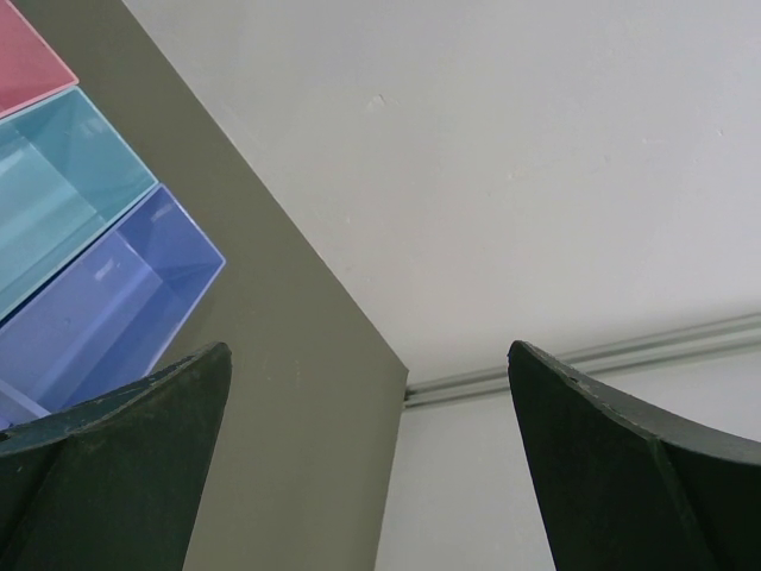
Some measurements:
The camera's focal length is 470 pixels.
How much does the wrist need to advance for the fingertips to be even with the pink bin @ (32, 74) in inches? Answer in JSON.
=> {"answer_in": 8.3}
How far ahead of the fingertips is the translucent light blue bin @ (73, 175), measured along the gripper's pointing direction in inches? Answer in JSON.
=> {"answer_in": 7.6}
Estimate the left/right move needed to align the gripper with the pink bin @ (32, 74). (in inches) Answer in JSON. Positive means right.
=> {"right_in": -8.4}
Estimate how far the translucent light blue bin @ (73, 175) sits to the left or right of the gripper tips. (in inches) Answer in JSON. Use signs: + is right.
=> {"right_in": -8.4}
